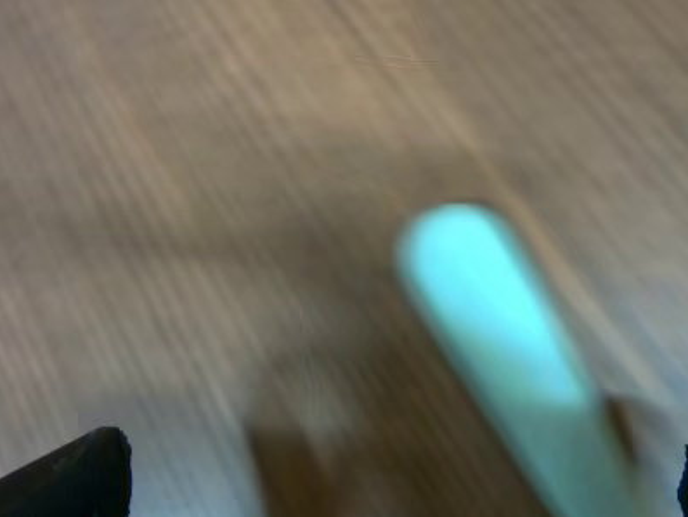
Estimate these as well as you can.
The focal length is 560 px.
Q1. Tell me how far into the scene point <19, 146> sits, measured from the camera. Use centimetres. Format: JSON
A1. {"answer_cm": 15.4}

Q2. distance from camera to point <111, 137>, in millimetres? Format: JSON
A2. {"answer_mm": 149}

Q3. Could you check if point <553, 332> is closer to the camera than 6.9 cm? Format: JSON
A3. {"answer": false}

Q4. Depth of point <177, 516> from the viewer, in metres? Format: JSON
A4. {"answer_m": 0.127}

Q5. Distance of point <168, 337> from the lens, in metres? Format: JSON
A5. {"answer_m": 0.135}

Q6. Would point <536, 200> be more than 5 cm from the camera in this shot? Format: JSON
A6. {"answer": true}

